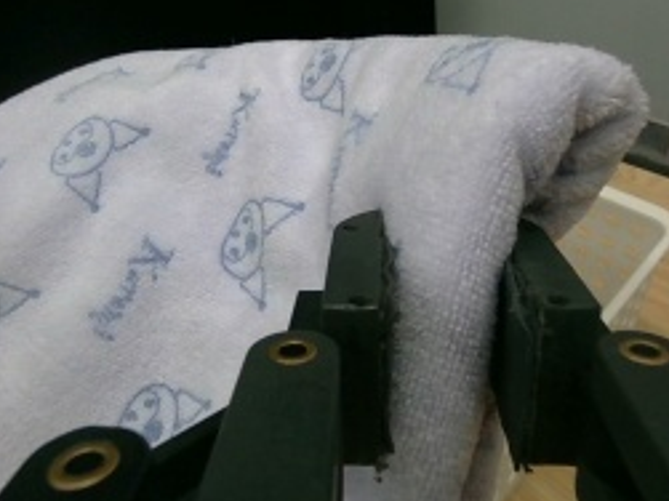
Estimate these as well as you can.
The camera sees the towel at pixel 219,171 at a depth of 0.15 metres.
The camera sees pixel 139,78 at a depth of 0.18 metres.
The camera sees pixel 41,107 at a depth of 0.18 metres.
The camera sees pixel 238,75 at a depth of 0.16 metres.
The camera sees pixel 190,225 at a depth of 0.14 metres.
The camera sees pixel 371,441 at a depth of 0.08 metres.
